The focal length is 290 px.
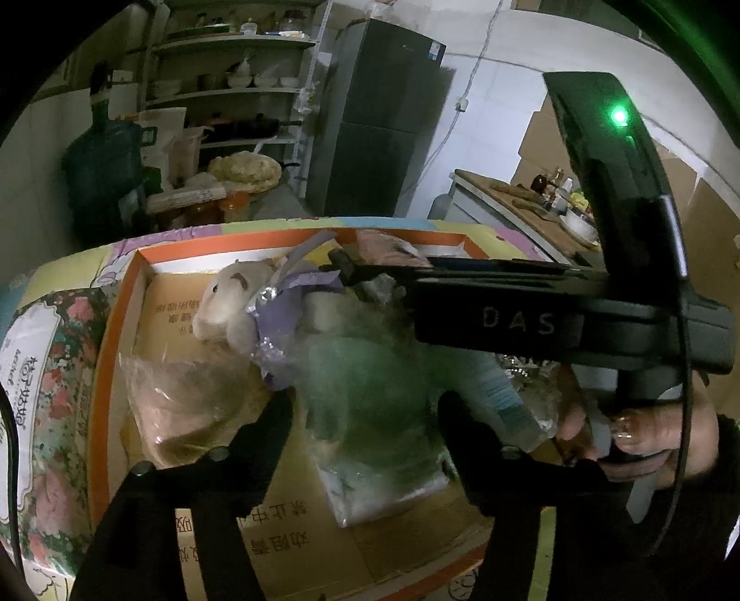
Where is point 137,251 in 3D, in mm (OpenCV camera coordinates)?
(-165, -51, 149)

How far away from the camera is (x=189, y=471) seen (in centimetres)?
6.4

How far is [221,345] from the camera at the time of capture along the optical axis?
0.150 meters

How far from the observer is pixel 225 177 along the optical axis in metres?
0.886

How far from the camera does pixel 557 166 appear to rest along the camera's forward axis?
101.9cm

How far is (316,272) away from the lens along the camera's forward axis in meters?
0.132

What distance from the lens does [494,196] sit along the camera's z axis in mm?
863

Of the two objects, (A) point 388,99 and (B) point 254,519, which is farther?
(A) point 388,99

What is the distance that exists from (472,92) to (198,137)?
1623 millimetres

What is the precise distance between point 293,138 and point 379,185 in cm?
70.0

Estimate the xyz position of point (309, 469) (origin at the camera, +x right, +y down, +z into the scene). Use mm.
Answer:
(-27, 69, 120)

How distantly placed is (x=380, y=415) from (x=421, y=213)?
218.2cm

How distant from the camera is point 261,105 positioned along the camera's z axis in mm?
1384

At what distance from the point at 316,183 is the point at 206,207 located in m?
1.329

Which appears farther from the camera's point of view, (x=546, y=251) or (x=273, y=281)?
(x=546, y=251)

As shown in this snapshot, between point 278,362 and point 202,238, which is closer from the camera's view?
point 278,362

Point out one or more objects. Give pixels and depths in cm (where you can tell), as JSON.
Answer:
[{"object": "purple bow", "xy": [279, 316], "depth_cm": 12.0}, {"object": "counter", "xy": [544, 228], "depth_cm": 77.3}, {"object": "floral tissue pack", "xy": [42, 393]}, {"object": "orange-rimmed cardboard box", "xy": [139, 273], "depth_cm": 15.4}]

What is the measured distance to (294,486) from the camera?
112 millimetres
